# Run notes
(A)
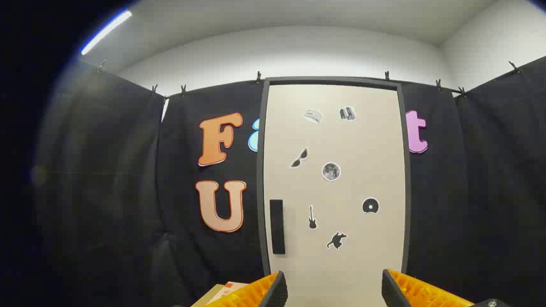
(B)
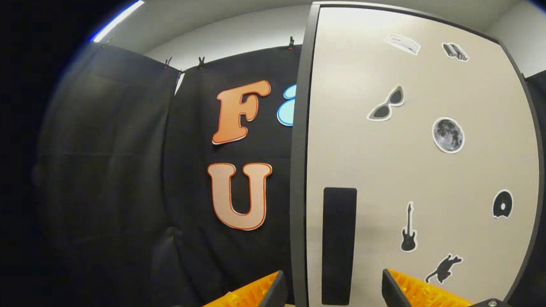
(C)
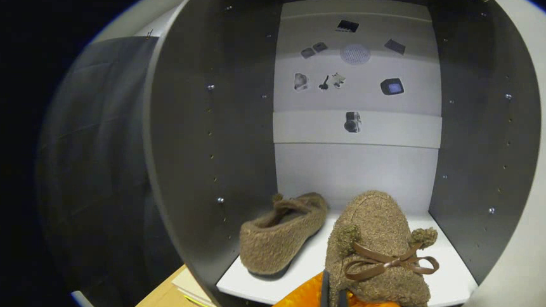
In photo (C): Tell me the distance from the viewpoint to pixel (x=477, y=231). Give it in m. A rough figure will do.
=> 0.15
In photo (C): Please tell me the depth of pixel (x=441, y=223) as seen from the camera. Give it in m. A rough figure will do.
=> 0.27
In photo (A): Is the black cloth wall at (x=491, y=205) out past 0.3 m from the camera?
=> yes
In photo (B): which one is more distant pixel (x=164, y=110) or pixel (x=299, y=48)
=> pixel (x=164, y=110)
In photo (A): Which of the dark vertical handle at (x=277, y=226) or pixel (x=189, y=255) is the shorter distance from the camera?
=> dark vertical handle at (x=277, y=226)
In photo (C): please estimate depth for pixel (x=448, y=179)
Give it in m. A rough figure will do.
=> 0.27
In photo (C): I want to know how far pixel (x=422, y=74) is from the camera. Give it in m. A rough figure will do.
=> 0.32
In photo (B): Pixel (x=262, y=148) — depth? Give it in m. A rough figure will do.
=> 0.81
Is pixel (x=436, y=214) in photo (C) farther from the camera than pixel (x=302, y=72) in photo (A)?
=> no
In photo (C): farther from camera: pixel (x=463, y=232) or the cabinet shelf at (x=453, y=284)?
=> pixel (x=463, y=232)
